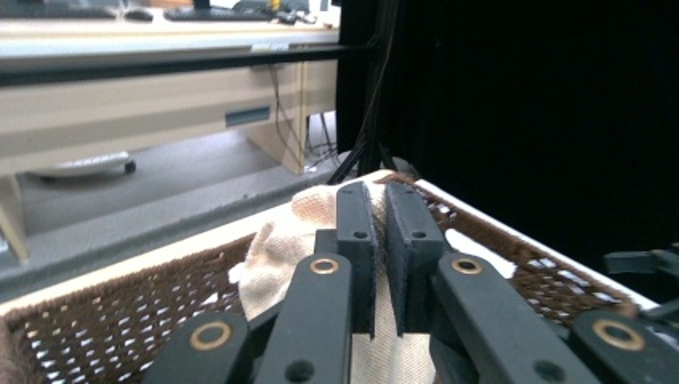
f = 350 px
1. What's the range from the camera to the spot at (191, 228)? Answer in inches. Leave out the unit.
55.7
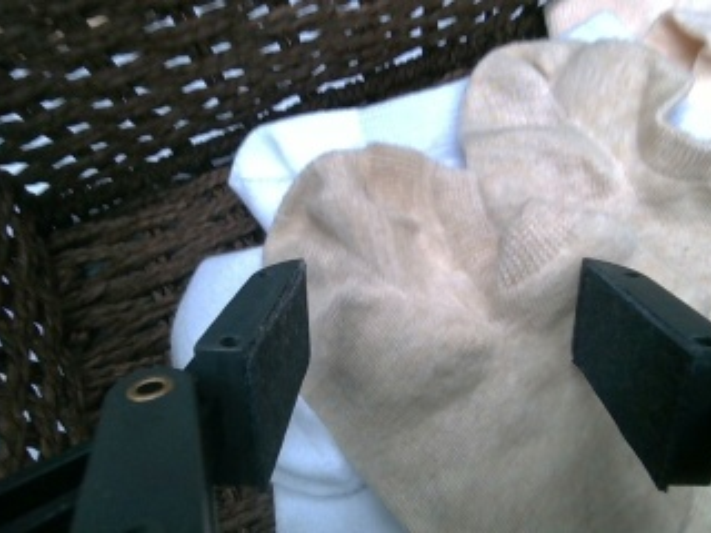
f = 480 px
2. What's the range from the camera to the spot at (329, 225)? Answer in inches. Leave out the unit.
4.9
